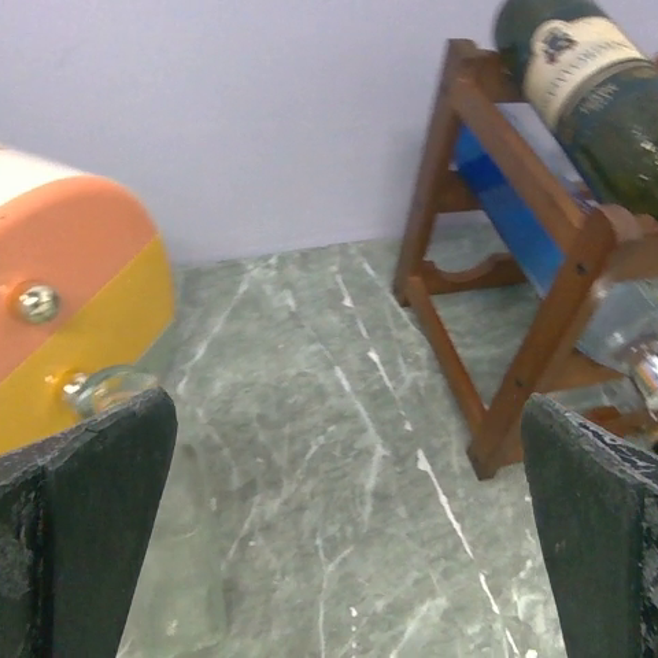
(1) To centre the wine bottle at (655, 165) in the photo, should the camera be panned right or left?
Options: right | left
Solution: right
(2) Suppose the picture is rotated 270 degrees clockwise. Is the wine rack at (612, 240) then in the top or bottom half?
Options: bottom | top
Solution: top
